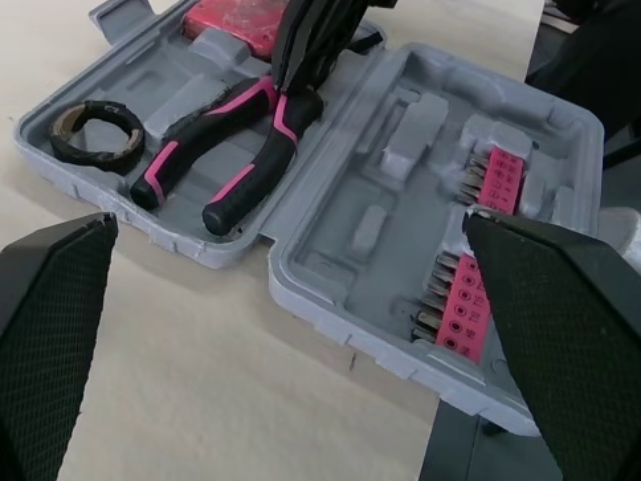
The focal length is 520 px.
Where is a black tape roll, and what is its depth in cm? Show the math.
Location: (122, 159)
Edges: (52, 123), (144, 143)
Apparent size = √((144 - 52)² + (143 - 123)²) = 94 px
Actual size ≈ 4.4 cm
Depth = focal length · actual size / apparent size = 520 · 4.4 / 94 = 24.3 cm
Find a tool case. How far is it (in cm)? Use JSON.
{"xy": [363, 212], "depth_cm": 23.5}
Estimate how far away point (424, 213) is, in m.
0.243
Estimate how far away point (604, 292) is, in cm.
6.5
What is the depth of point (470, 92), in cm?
30.5
